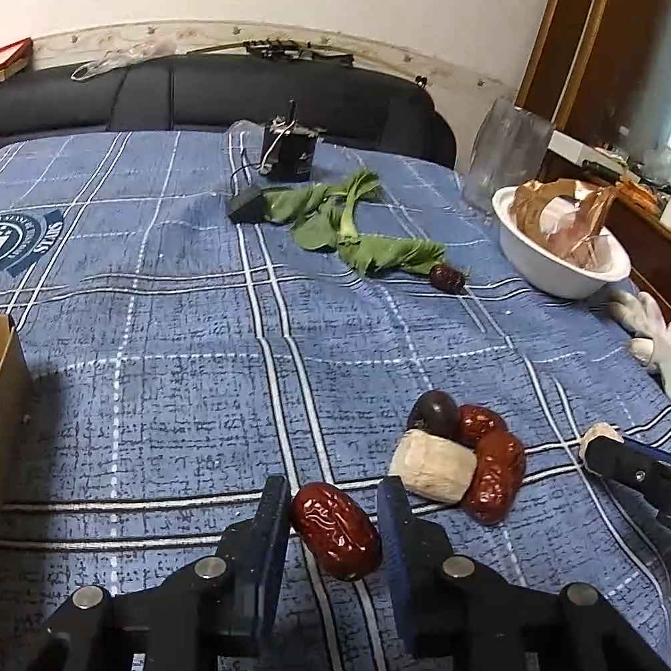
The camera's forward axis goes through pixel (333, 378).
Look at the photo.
Please state where the red date is relative to the camera as three numbers (x, y, z) in centimeters, using axes x right, y down, z forward. Answer: (0.0, 4.7, 11.6)
